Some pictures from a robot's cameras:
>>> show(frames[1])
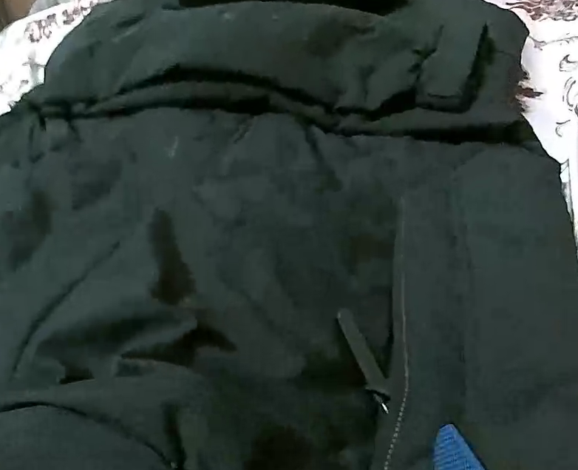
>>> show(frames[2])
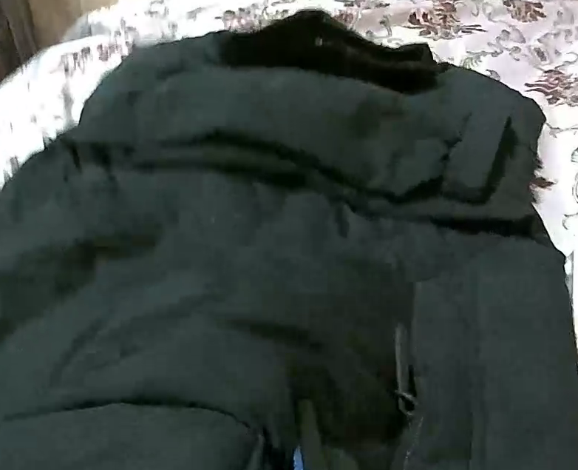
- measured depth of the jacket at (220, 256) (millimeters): 299
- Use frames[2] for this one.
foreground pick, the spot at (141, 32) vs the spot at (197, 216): spot at (197, 216)
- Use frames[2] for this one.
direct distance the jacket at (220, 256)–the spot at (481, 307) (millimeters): 176
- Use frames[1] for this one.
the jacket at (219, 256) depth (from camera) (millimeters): 231
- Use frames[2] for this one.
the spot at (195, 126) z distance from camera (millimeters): 396
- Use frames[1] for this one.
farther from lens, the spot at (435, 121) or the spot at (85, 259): spot at (435, 121)
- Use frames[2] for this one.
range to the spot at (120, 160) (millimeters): 412
